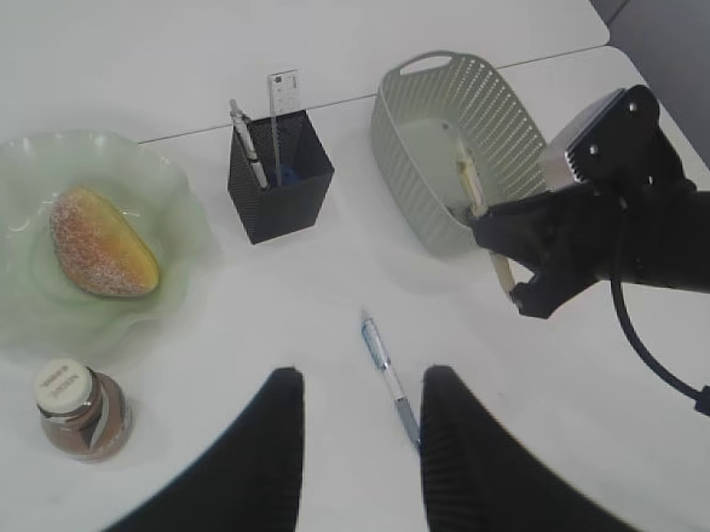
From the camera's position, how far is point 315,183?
54.4 centimetres

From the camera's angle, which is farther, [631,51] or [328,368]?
[631,51]

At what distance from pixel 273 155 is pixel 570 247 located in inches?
13.15

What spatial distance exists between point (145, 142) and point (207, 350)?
0.791 ft

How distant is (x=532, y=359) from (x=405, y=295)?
5.98 inches

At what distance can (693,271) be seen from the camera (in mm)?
321

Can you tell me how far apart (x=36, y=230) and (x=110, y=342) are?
5.33 inches

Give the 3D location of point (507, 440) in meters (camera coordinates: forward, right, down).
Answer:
(0.090, 0.023, 0.026)

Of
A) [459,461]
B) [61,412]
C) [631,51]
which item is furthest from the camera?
[631,51]

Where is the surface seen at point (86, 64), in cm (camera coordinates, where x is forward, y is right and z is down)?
(66.4, -29.9, -22.5)

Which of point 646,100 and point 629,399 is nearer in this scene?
point 646,100

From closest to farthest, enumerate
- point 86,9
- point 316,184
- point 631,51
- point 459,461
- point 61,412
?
1. point 459,461
2. point 61,412
3. point 316,184
4. point 86,9
5. point 631,51

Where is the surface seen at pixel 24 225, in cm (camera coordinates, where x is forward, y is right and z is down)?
(56.2, -31.0, -3.8)

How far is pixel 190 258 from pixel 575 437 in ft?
1.39

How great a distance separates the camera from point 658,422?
2.116ft

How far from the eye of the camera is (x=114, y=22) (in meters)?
0.70

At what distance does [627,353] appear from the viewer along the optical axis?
67.2cm

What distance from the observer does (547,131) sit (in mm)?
790

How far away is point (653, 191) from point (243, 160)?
0.34 m

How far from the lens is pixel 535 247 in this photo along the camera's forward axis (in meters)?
0.38

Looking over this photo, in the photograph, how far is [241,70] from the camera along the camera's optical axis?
0.71m

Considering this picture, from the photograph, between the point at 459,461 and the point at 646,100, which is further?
the point at 646,100

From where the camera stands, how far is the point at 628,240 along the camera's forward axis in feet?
1.13
